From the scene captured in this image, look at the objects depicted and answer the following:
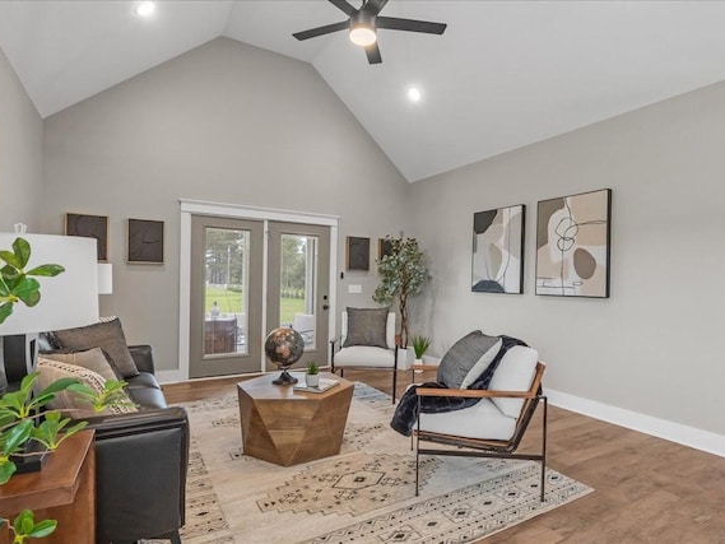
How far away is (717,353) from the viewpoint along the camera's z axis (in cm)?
328

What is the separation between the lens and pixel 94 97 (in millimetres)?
4746

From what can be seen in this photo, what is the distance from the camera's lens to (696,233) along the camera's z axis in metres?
3.44

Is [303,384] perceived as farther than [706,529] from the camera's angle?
Yes

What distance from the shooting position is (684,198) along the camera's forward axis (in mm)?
3515

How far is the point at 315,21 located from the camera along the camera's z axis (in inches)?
196

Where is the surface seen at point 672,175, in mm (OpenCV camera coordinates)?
(2666, -834, 3602)

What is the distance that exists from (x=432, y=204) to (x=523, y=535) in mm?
4851

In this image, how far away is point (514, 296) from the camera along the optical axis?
5.04 m

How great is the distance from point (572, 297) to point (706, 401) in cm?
141

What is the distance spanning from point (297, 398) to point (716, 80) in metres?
4.06

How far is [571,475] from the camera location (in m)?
2.81

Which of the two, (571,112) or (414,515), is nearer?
(414,515)

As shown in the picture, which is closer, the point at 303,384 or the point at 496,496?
the point at 496,496

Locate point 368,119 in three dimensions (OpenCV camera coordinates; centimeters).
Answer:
(10, -223, 623)

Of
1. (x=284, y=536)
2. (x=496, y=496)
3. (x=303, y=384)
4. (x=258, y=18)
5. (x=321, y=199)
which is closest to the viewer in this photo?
(x=284, y=536)

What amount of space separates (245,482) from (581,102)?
173 inches

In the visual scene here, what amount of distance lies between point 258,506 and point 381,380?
3045mm

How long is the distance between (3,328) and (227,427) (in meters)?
2.64

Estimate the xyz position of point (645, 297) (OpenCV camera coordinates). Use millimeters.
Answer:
(2546, 229, 3772)

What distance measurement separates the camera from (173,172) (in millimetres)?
5160

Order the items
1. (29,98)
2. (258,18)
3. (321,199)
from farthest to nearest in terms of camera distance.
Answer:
(321,199) > (258,18) > (29,98)

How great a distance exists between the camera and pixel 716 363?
10.8 feet
